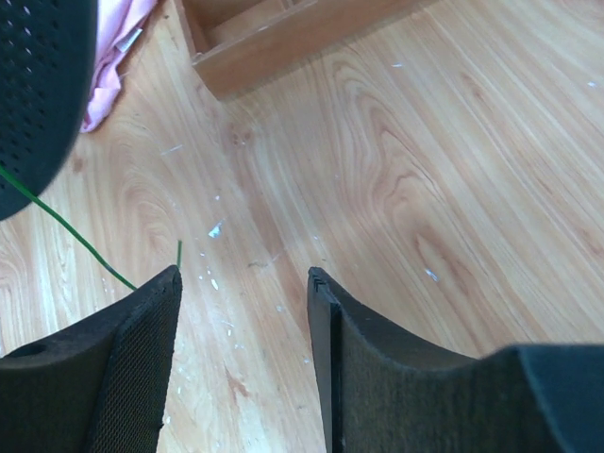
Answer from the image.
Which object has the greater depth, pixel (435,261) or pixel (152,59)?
pixel (152,59)
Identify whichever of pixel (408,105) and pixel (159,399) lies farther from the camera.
pixel (408,105)
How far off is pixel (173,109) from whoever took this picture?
0.368 metres
